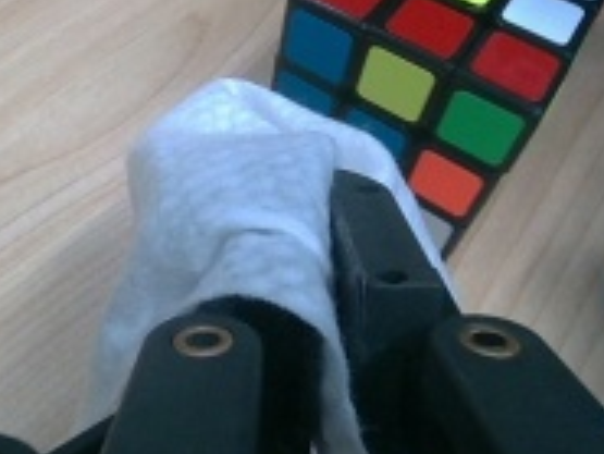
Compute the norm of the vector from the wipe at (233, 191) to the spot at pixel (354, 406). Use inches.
1.3 in
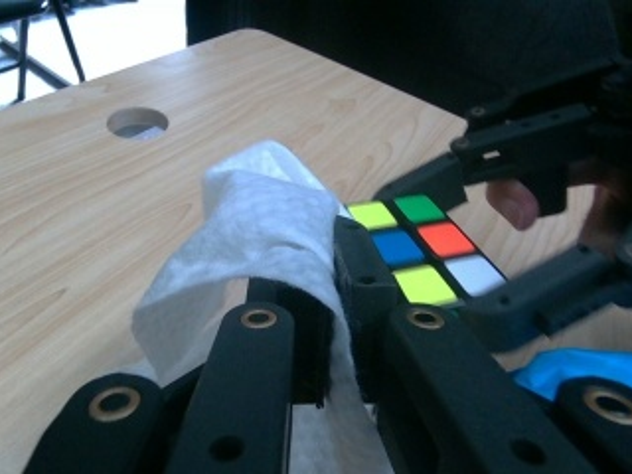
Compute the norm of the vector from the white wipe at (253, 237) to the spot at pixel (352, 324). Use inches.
1.2 in
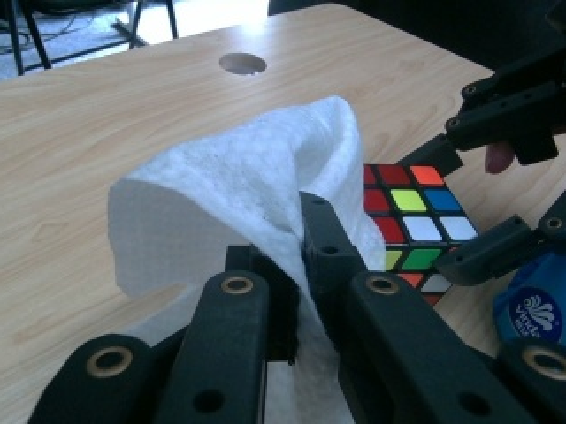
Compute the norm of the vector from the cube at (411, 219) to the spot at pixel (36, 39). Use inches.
43.4 in
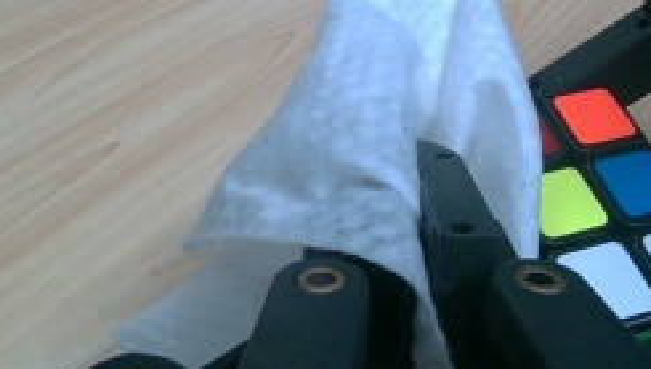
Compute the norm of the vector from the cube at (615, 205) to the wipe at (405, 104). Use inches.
1.9 in
